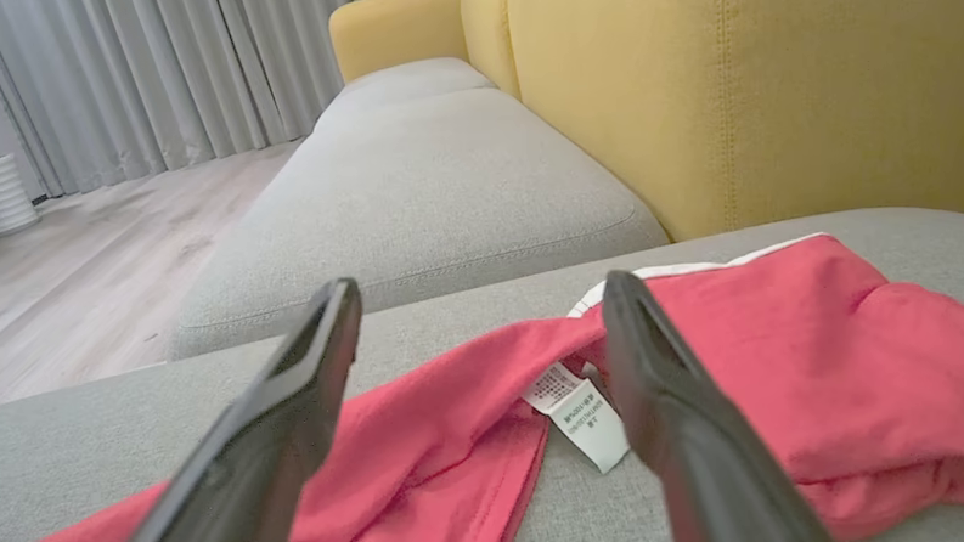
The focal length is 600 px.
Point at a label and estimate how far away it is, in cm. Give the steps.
Pixel: (562, 395)
Endpoints: (542, 376), (625, 453)
Size in pixels = sqrt((625 - 542)^2 + (453 - 376)^2) = 113 px
Actual size: about 4.8 cm
Distance from the camera = focal length * actual size / size in pixels = 600 * 4.8 / 113 = 25.5 cm
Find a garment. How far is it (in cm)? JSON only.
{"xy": [913, 410], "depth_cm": 21.1}
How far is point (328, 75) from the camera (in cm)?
355.1
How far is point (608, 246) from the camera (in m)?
0.62
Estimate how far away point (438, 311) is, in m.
0.44
